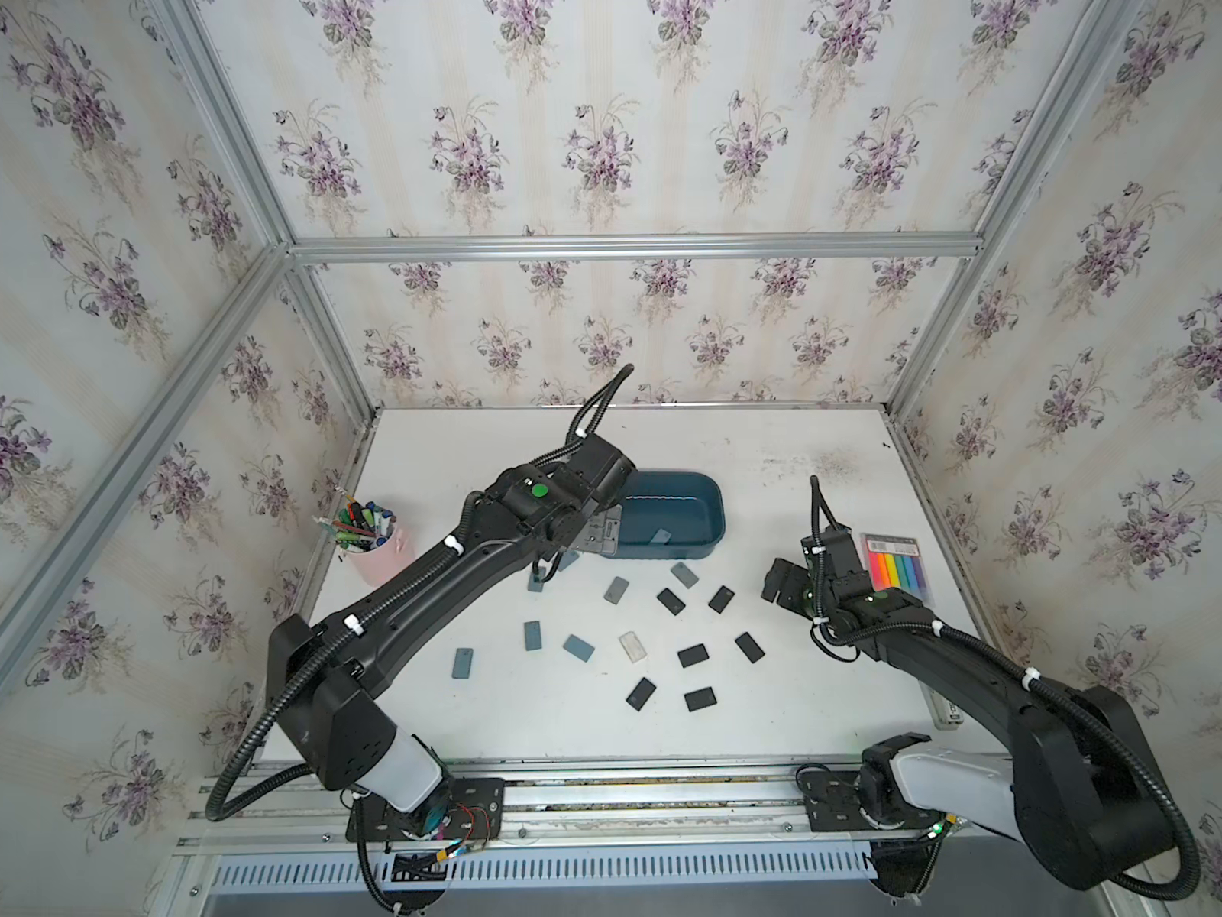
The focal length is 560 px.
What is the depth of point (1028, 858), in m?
0.707
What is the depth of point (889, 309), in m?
1.093
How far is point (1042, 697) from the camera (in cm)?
45.7
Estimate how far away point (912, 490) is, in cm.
109.2
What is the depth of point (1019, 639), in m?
0.915
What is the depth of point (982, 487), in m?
1.013
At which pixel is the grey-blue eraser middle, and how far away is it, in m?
(580, 649), 0.881 m
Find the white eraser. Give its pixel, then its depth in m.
(629, 642), 0.885 m
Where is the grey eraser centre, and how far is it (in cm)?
(618, 586), 95.0 cm
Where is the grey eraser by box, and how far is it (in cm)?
(683, 575), 96.4 cm
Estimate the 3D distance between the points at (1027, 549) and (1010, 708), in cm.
55.9
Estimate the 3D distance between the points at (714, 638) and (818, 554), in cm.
27.9
